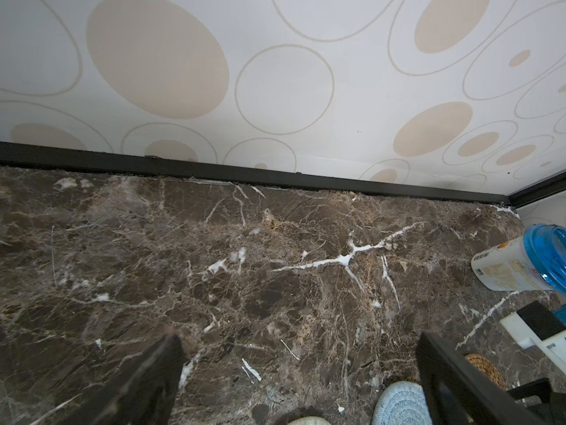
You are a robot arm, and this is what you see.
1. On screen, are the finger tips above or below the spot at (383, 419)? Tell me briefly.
In the picture, the finger tips are above the spot at (383, 419).
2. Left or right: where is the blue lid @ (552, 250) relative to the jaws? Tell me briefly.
The blue lid @ (552, 250) lies to the gripper's right.
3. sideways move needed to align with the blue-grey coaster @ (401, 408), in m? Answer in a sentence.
The side-to-side move that centers the gripper on the blue-grey coaster @ (401, 408) is 0.113 meters to the right.
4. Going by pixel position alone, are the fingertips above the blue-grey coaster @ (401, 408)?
Yes.
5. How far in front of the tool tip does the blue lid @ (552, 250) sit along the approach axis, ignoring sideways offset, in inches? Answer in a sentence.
The fingertips would draw even with the blue lid @ (552, 250) after a forward move of 7.9 inches.
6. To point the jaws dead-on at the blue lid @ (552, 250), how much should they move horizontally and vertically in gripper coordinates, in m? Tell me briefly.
You'd move 0.338 meters to the right and 0.098 meters down.
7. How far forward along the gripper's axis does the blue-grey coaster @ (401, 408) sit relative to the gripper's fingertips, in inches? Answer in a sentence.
Counting only the direction the gripper points, the blue-grey coaster @ (401, 408) is ahead of the jaw tips by 3.2 inches.
